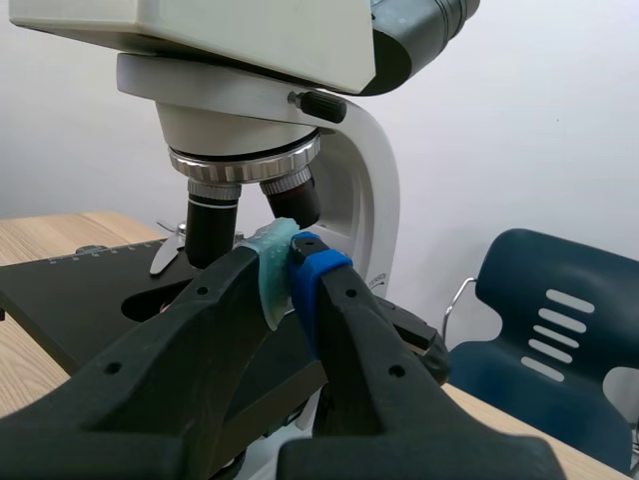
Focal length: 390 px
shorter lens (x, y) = (295, 195)
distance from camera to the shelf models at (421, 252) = not in this picture
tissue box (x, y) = not in the image
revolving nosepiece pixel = (245, 161)
